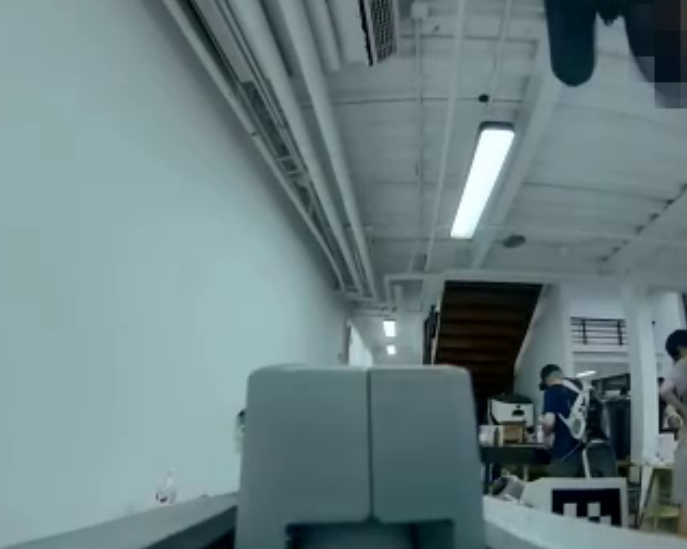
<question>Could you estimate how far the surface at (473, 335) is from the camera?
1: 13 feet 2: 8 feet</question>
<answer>1</answer>
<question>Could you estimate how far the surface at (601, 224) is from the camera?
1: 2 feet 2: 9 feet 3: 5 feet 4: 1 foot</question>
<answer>2</answer>
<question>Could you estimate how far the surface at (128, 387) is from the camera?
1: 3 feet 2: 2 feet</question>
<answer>1</answer>
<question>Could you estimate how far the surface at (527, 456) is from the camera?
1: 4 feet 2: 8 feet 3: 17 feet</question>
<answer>2</answer>
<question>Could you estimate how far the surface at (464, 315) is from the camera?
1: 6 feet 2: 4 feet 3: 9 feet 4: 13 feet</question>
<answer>4</answer>
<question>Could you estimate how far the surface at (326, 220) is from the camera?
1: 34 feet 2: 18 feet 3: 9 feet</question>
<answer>3</answer>
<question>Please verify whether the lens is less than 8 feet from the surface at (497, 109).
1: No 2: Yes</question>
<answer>2</answer>
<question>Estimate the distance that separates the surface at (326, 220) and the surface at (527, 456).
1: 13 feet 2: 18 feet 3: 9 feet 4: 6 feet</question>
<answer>3</answer>
